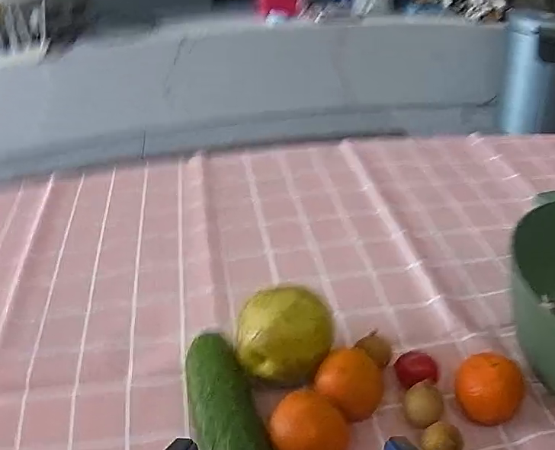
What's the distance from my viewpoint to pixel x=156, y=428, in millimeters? 334
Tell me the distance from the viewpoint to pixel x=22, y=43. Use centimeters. 174.7
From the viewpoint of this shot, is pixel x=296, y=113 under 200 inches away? yes
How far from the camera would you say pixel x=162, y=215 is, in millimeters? 557
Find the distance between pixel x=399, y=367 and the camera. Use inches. 13.8
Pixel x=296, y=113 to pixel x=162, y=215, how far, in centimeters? 136.7
